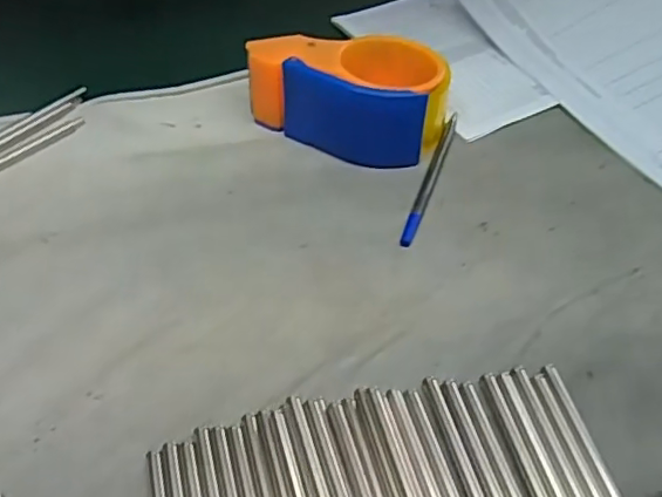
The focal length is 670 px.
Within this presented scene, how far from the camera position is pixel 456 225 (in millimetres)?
429

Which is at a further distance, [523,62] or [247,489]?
[523,62]

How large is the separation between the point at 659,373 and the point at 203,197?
0.968 ft

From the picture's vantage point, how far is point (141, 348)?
1.216ft

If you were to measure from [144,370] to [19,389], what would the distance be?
6.4 centimetres

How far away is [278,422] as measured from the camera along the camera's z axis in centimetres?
32.9

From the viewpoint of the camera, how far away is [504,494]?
305 millimetres

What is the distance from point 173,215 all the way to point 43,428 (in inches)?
6.30

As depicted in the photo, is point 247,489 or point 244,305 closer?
point 247,489

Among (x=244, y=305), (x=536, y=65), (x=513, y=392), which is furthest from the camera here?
(x=536, y=65)

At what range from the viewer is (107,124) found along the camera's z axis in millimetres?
514

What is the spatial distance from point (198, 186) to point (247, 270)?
0.287ft

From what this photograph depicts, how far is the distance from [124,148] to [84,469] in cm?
25.1

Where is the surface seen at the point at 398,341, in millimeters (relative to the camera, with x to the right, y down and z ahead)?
(37, 51, 366)

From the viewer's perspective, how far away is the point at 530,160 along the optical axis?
0.477 metres

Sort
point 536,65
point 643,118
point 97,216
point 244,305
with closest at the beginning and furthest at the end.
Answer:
1. point 244,305
2. point 97,216
3. point 643,118
4. point 536,65

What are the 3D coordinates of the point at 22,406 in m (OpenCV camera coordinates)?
(-0.158, 0.081, 0.345)

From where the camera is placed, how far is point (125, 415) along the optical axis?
34.3 cm

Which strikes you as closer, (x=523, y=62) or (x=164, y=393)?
(x=164, y=393)

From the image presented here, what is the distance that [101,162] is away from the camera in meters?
0.486

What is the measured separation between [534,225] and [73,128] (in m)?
0.348

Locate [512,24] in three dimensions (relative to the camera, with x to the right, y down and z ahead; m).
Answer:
(0.154, -0.190, 0.569)

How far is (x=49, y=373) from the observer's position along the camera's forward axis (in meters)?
0.359
